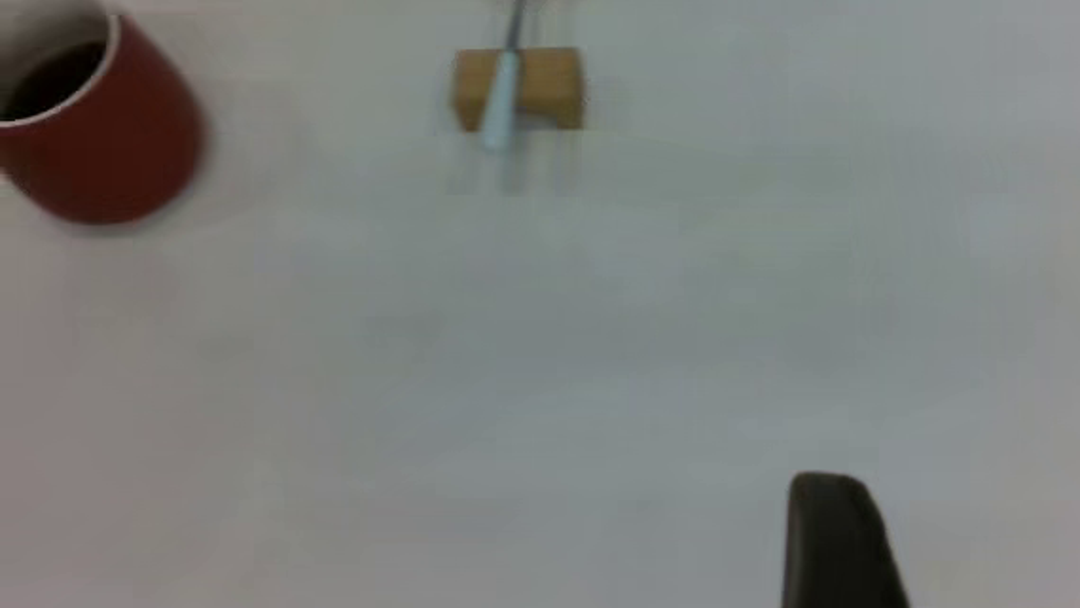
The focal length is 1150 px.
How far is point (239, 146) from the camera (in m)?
0.605
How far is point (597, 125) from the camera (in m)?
0.594
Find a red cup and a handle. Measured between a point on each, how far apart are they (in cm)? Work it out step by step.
Red cup: at (99, 114), depth ≈ 51.8 cm
Handle: at (499, 112), depth ≈ 54.9 cm
Offset in the image plane ≈ 17.5 cm
Depth offset = 54.9 - 51.8 = 3.1 cm
Distance = √(offset in the image plane² + depth offset²) = √(17.5² + 3.1²) = 17.8 cm
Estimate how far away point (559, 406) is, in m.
0.524
